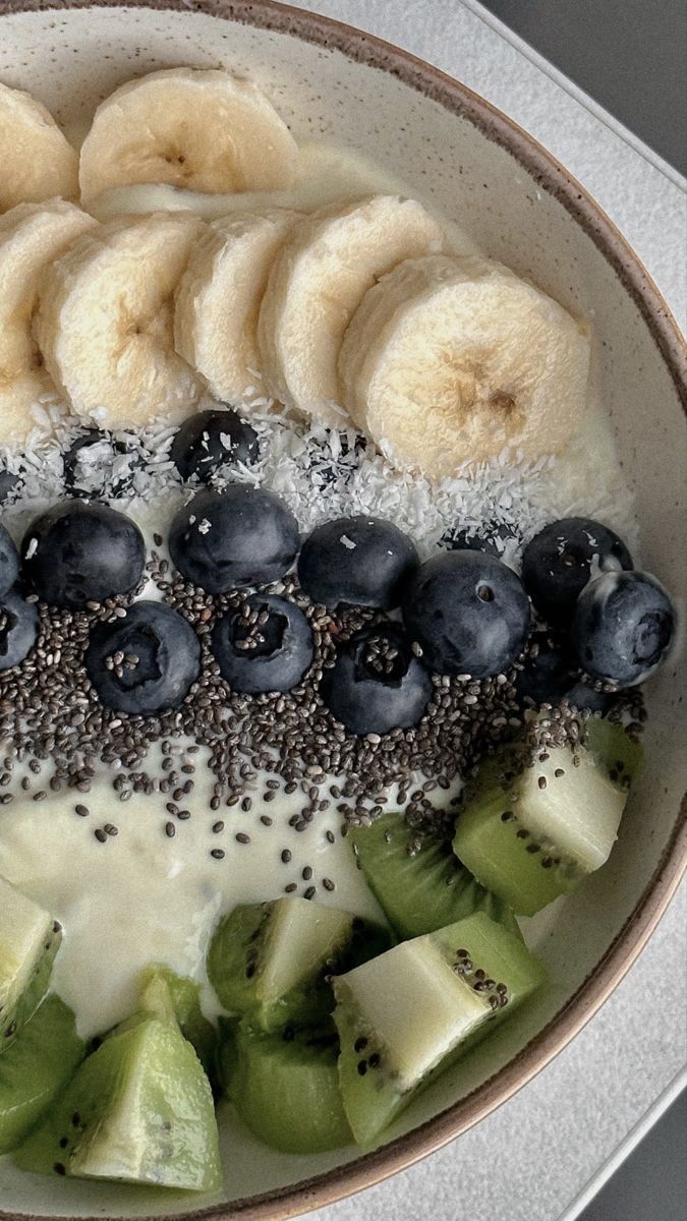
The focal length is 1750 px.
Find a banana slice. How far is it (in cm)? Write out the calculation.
Position in the image: (463, 365)
Endpoints: (341, 350), (585, 380)
Size in the image = √((585 − 341)² + (380 − 350)²) = 246 px
True size ≈ 3.2 cm
Distance = focal length × true size ÷ size in the image = 1750 × 3.2 ÷ 246 = 22.8 cm
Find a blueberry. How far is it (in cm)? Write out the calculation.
Position in the image: (467, 613)
Endpoints: (427, 560), (508, 667)
Size in the image = √((508 − 427)² + (667 − 560)²) = 134 px
True size ≈ 1.7 cm
Distance = focal length × true size ÷ size in the image = 1750 × 1.7 ÷ 134 = 22.2 cm
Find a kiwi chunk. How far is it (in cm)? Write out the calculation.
Position in the image: (421, 1012)
Endpoints: (341, 1093), (508, 932)
Size in the image = √((508 − 341)² + (1093 − 932)²) = 232 px
True size ≈ 2.8 cm
Distance = focal length × true size ÷ size in the image = 1750 × 2.8 ÷ 232 = 21.1 cm
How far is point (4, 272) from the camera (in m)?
0.220
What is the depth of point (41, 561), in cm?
22.7
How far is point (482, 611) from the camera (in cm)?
22.4
